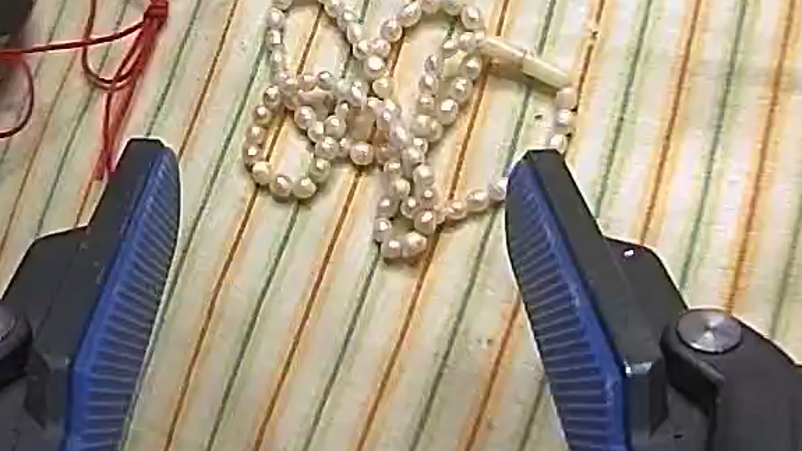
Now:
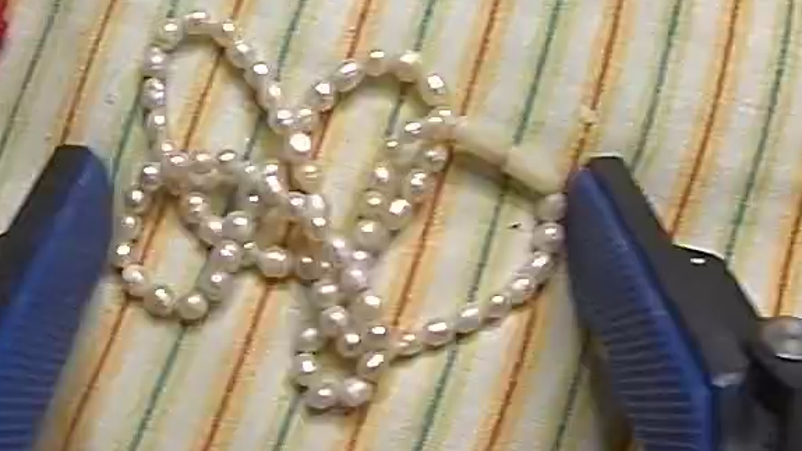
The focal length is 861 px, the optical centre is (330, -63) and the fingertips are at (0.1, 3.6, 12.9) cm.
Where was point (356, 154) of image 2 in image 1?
[418, 69]
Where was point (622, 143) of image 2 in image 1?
[622, 48]
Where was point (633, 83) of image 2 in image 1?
out of view
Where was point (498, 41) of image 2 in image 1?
out of view
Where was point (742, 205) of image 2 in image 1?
[726, 90]
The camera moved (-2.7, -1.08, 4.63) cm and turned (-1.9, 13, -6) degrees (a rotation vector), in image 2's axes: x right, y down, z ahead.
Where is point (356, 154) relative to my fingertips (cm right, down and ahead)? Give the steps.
Match in image 1: (418, 69)
Lens distortion: small
With the camera's turn undone = (418, 69) rotated by (1.9, -13, 6) degrees = (209, 39)
Parallax in x = 209 − 356 = -147 px
Pixels from centre = 209 − 330 = -121 px
Depth = (focal length × move right − pixels from centre × move ahead) ÷ parallax = (861 × (-2.7) − (-121) × 4.63) ÷ (-147) = (-2324.7 − (-560.23)) ÷ (-147) = -1764.47 ÷ (-147) = 12.0 cm
Right of the camera = (x − centre x) × depth ÷ focal length = (356 − 330) × 12.0 ÷ 861 = 0.4 cm
Down from the camera = (y − centre y) × depth ÷ focal length = (154 − (-63)) × 12.0 ÷ 861 = 3.0 cm
From the fingertips = (right, down, depth) − fingertips = (0.4, 3.0, 12.0) − (0.1, 3.6, 12.9) = (0.3, -0.6, -0.9) cm
Would the fingertips close on that exact spot? yes
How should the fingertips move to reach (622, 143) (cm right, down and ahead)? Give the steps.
Match in image 1: (622, 48)
Lens distortion: significant, but it mostly cancels in the depth
With the camera's turn undone = (622, 48) rotated by (1.9, -13, 6) degrees = (405, 33)
Parallax in x = 405 − 622 = -217 px
Pixels from centre = 405 − 330 = 75 px
Depth = (focal length × move right − pixels from centre × move ahead) ÷ parallax = (861 × (-2.7) − 75 × 4.63) ÷ (-217) = (-2324.7 − 347.25) ÷ (-217) = -2671.95 ÷ (-217) = 12.3 cm
Right of the camera ≈ 4.5 cm
Down from the camera ≈ 3.1 cm
From the fingertips = (right, down, depth) − fingertips = (4.5, 3.1, 12.3) − (0.1, 3.6, 12.9) = (4.4, -0.5, -0.6) cm
Would the fingertips close on that exact spot? maybe
